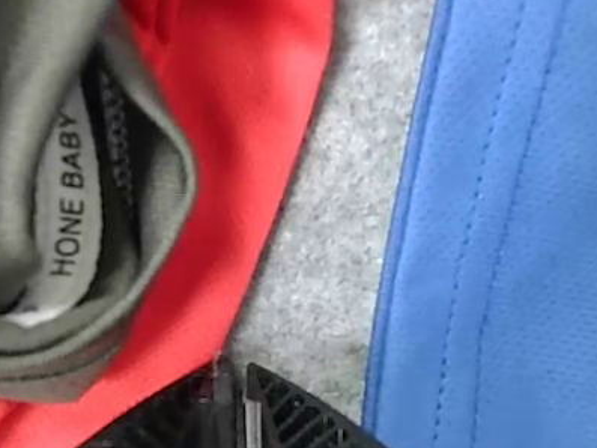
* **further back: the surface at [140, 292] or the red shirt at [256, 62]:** the red shirt at [256, 62]
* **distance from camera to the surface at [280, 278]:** 0.122 m
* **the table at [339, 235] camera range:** 0.122 m
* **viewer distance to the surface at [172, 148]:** 0.095 m
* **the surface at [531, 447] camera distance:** 0.120 m
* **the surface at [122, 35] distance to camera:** 0.092 m
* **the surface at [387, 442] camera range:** 0.119 m
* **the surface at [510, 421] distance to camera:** 0.121 m
